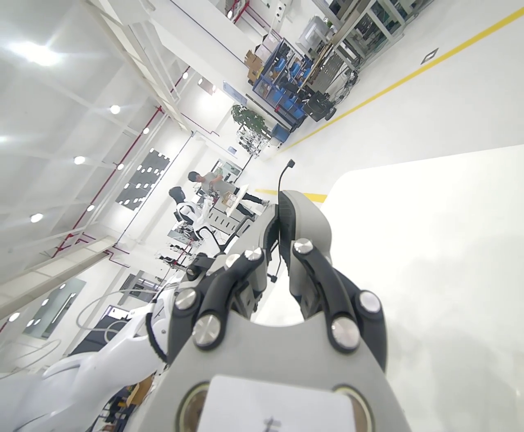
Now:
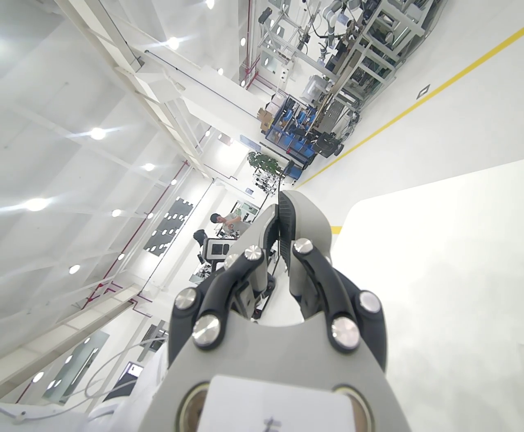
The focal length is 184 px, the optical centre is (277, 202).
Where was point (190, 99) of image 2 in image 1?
[163, 24]
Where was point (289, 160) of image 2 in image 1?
[276, 120]
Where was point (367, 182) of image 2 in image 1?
[354, 152]
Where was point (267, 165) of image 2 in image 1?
[253, 122]
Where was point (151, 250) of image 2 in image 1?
[124, 203]
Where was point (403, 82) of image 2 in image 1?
[411, 42]
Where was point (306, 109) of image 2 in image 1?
[301, 61]
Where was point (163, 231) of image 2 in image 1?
[137, 185]
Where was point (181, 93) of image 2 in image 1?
[151, 15]
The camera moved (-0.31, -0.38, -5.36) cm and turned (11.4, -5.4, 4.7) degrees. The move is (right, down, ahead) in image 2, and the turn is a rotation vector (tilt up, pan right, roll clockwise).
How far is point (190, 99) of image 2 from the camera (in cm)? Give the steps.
Same point in image 1: (163, 24)
Lens distortion: small
Corrected for the turn = (163, 24) rotated by (-11.4, 5.4, -4.7) degrees = (189, 97)
Disparity in y = 97 - 99 = -2 px, too small to triangulate
Depth by eye ≈ 548.3 cm
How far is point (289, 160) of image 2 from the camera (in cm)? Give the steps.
Same point in image 1: (276, 120)
Lens distortion: small
Corrected for the turn = (276, 120) rotated by (-11.4, 5.4, -4.7) degrees = (288, 160)
Disparity in x = 288 - 289 = -1 px, too small to triangulate
Depth by eye ≈ 603.3 cm
